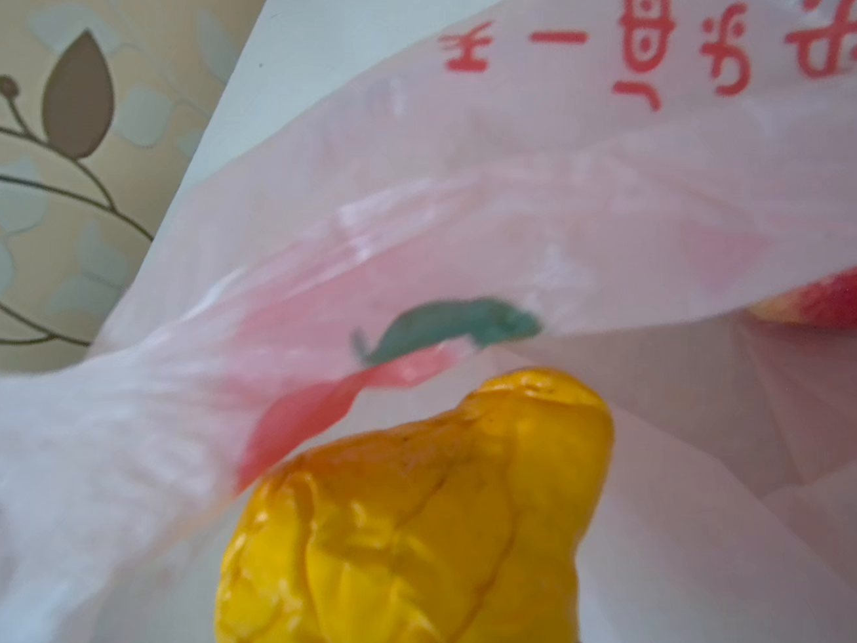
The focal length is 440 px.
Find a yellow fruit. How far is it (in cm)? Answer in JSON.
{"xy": [397, 619], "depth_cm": 5.7}
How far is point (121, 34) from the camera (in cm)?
44.9
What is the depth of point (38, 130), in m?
0.422
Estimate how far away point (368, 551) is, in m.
0.062
